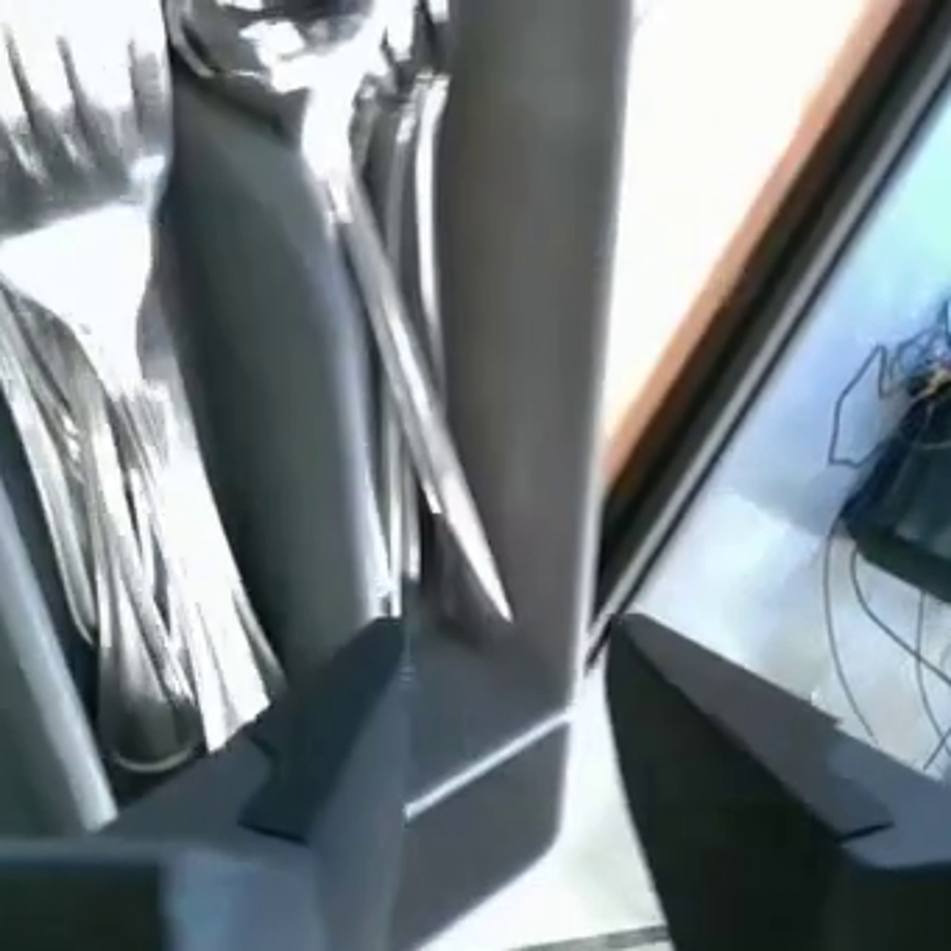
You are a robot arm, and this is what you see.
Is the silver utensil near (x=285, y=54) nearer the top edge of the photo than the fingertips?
Yes.
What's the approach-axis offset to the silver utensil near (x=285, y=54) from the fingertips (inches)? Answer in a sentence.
Along the gripper's pointing direction, the silver utensil near (x=285, y=54) lies ahead of the fingertips by 2.4 inches.
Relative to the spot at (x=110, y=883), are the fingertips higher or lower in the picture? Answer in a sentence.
In the picture, the fingertips appear higher than the spot at (x=110, y=883).
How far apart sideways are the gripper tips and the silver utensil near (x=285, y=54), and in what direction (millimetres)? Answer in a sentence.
Measured left/right from the fingertips, the silver utensil near (x=285, y=54) sits 34 millimetres to the left.
